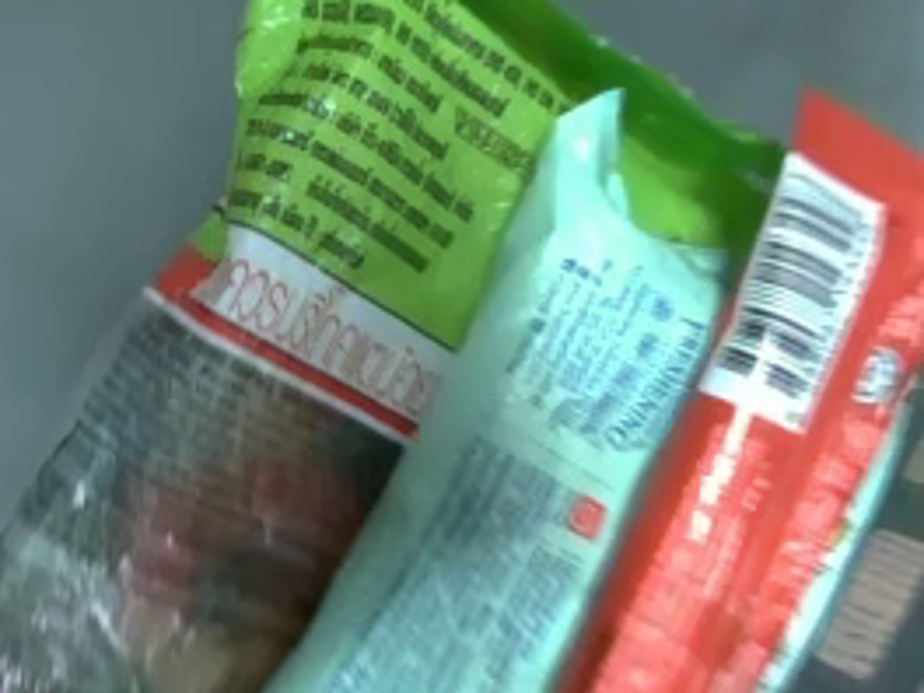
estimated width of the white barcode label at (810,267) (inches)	0.6
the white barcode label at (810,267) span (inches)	1.3
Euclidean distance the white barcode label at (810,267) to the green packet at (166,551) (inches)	3.7
